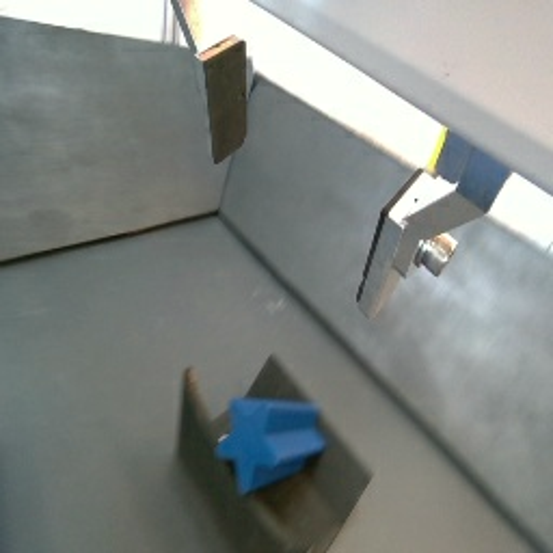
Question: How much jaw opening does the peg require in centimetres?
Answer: 6 cm.

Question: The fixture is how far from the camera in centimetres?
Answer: 27 cm.

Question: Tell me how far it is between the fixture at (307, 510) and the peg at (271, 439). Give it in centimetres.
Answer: 9 cm.

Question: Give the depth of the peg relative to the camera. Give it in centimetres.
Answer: 21 cm.

